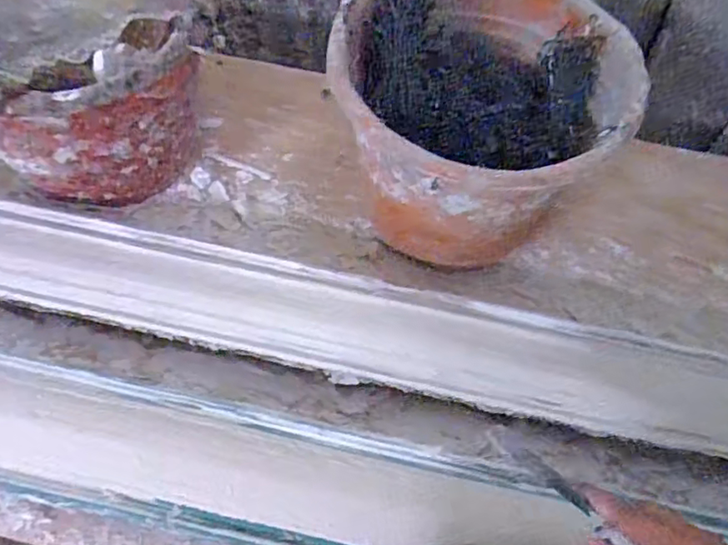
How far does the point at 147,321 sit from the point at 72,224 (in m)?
0.129

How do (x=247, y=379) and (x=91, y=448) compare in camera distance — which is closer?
(x=91, y=448)

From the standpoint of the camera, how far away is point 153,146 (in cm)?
61.3

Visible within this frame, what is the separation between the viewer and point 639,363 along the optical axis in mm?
548

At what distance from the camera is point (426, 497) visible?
0.478 m

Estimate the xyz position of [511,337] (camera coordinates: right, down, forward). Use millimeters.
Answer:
(135, 60, 557)

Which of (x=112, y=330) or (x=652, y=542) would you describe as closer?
(x=652, y=542)

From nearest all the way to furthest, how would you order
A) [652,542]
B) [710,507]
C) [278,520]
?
[652,542], [278,520], [710,507]

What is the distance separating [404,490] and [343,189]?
0.355 metres

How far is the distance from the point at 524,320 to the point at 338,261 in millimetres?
204

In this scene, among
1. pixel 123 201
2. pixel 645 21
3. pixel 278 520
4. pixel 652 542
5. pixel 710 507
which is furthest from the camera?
pixel 645 21

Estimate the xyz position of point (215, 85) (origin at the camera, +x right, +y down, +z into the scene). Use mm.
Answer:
(-184, -230, 769)

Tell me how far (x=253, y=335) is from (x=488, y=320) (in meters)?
0.218

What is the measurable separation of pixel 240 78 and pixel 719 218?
610 millimetres

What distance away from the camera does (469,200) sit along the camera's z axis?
0.514 meters

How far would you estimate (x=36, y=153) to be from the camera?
56.4 centimetres

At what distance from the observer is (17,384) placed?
0.494 m

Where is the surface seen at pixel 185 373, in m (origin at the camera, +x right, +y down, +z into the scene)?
(-0.168, 0.096, 0.569)

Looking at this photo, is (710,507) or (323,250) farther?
(323,250)

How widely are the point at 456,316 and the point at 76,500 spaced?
0.353 m

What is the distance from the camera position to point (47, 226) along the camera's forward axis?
600mm

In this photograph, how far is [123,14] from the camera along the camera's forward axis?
1.793 ft

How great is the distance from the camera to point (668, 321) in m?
0.645
